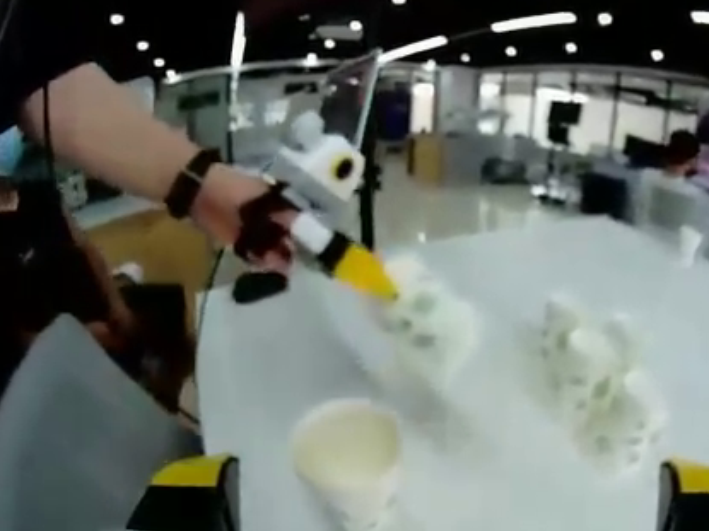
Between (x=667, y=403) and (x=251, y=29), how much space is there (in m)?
5.849

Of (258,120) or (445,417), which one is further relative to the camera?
(258,120)

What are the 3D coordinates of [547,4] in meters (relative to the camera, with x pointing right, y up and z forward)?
(1.993, 3.262, 3.056)

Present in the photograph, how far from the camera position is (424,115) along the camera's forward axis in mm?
5412

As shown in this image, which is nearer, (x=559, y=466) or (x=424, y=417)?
(x=559, y=466)

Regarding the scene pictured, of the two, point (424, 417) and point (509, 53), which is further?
point (509, 53)

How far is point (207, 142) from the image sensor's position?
5441 mm

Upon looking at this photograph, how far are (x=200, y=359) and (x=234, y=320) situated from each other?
9.7 cm

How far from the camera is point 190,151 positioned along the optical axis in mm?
309

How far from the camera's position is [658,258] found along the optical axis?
2.195 ft

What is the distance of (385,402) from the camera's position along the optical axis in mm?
348

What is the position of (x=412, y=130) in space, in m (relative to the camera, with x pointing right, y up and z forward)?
(0.842, 2.193, 5.534)

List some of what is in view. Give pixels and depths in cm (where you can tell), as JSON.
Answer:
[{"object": "single cup", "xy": [349, 461], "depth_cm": 20.5}, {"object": "grey chair", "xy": [52, 453]}]

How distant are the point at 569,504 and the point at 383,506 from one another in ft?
0.505

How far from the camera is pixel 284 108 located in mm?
5575

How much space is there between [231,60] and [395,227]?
428.6cm

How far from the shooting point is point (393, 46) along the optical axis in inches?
206.22

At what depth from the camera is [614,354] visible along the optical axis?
261 millimetres
